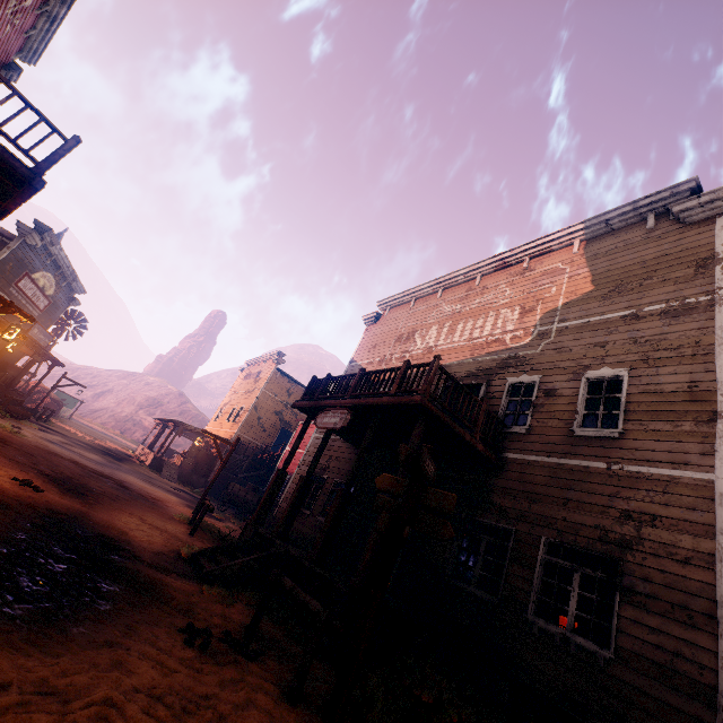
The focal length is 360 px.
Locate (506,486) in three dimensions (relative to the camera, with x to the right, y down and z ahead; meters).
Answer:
(3.45, 2.97, 8.59)

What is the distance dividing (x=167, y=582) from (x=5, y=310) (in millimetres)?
6558

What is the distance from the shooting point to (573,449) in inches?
314

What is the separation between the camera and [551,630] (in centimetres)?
639

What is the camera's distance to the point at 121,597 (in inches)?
185

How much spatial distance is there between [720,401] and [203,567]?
33.8ft

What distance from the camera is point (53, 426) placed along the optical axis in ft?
76.9

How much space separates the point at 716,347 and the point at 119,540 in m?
12.2

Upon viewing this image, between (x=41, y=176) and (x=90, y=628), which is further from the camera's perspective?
(x=41, y=176)

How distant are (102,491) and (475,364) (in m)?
12.0

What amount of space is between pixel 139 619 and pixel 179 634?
50 cm

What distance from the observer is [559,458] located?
807cm

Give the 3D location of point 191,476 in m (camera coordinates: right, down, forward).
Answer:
(-12.54, 8.46, 26.66)

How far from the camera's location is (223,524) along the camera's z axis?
51.2 ft

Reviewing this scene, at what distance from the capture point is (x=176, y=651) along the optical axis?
4.02 meters

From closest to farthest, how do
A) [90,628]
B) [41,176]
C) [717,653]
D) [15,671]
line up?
[15,671], [90,628], [717,653], [41,176]

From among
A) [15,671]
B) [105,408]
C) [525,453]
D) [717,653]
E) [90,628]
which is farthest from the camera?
[105,408]

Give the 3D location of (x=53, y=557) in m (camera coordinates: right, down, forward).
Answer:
(-4.16, 2.65, 4.89)

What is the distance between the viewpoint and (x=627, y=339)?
8.52m

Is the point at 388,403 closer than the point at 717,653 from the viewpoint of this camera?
No

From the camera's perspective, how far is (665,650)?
5.34 m

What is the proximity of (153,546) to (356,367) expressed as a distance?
11.6 m

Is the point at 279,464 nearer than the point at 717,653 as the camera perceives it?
No
